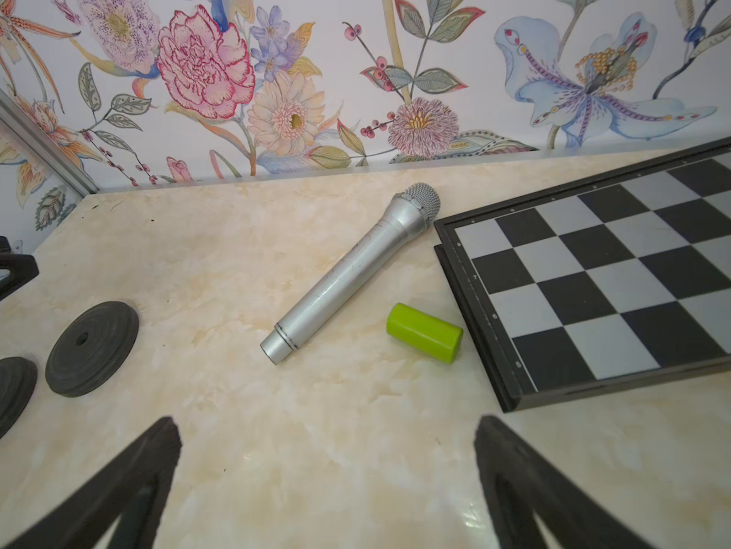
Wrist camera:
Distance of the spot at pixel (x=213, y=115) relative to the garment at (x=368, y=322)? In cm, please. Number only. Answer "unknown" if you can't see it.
unknown

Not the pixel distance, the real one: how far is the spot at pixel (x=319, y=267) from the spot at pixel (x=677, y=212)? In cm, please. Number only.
31.8

